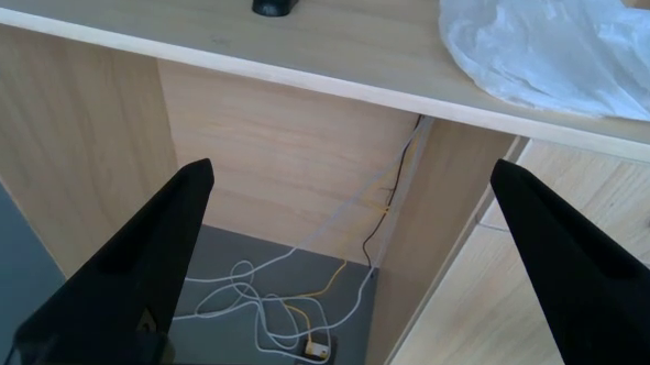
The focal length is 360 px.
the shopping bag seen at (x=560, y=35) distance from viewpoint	32.8 centimeters
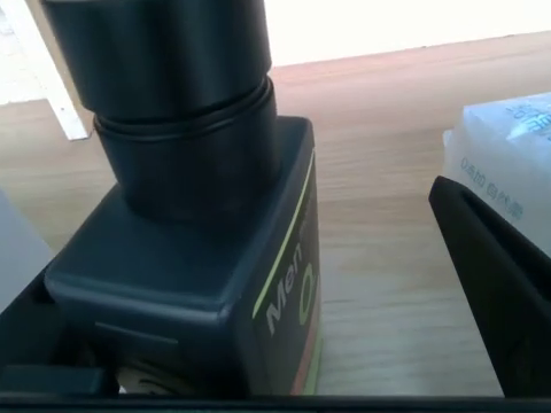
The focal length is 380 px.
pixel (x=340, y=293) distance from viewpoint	17.0 centimeters
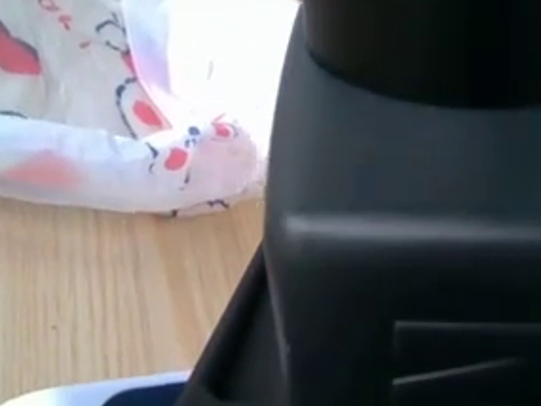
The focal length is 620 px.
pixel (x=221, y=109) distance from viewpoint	31.2 centimeters
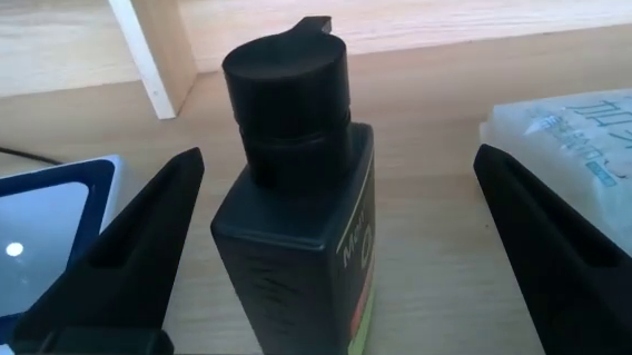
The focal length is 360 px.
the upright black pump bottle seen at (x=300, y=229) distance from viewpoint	9.3 centimeters
